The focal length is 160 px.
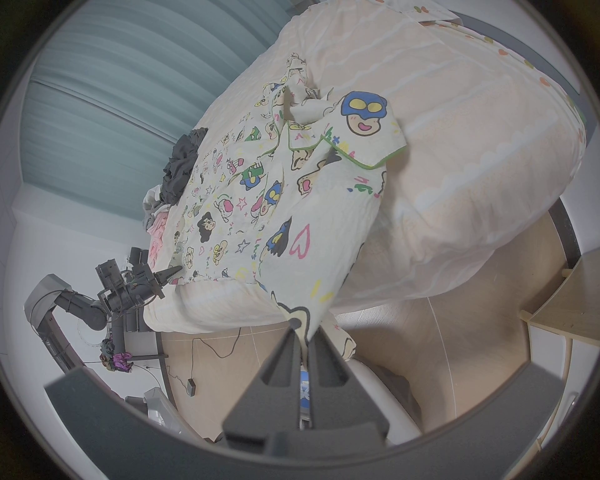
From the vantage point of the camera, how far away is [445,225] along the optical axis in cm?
11.3

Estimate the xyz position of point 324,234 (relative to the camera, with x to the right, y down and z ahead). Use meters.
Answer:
(0.014, -0.003, 0.090)

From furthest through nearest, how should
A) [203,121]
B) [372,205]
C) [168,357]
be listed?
[168,357] → [203,121] → [372,205]

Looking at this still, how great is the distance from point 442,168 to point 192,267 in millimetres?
438

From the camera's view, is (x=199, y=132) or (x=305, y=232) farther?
(x=199, y=132)

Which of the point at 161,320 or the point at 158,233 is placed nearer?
the point at 161,320

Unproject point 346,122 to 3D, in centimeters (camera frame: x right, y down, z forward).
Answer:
(4.0, -10.2, 11.9)

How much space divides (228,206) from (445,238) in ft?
1.02

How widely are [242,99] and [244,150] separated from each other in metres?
0.41

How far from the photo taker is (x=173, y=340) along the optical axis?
1362 millimetres

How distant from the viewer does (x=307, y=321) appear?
2.63 inches

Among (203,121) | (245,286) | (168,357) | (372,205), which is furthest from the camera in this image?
(168,357)

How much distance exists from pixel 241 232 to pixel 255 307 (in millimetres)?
116

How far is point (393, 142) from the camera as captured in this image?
113 millimetres

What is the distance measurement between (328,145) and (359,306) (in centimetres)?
20.6

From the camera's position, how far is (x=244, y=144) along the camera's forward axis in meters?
0.28

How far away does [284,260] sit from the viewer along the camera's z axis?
9.8 centimetres

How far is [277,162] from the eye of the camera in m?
0.21

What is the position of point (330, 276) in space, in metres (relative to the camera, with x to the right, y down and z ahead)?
(0.015, 0.017, 0.077)

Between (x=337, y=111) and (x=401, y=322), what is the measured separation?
0.56m

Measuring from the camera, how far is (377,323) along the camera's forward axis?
46.6 centimetres

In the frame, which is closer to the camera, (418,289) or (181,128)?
(418,289)

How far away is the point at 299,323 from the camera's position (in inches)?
2.67
